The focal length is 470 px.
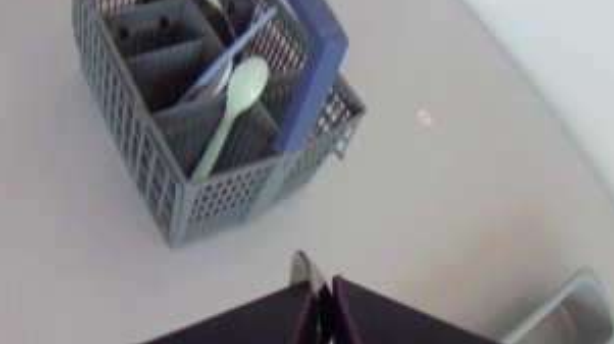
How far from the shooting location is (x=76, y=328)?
0.297 metres

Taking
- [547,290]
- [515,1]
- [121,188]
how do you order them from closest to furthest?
[121,188]
[547,290]
[515,1]

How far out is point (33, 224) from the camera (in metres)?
0.322

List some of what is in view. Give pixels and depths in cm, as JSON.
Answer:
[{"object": "basket", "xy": [207, 80], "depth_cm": 30.9}]

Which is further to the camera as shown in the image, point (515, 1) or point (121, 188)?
point (515, 1)

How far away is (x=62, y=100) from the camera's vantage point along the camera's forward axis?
383 millimetres

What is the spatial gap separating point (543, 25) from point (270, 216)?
532 mm

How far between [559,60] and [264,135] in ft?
1.786

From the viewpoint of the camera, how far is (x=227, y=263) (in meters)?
0.366

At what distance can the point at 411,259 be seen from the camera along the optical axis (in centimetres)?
42.7

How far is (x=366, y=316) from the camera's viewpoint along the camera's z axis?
7.3 cm

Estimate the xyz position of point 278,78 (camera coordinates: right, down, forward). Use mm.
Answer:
(-22, -71, 345)

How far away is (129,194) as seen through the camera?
36.5 cm

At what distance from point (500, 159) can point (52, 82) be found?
515mm

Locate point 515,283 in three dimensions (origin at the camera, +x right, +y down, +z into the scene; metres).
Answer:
(0.224, 0.122, 0.456)

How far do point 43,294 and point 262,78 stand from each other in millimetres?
228

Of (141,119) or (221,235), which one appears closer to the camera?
(141,119)

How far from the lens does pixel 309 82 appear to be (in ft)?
0.798
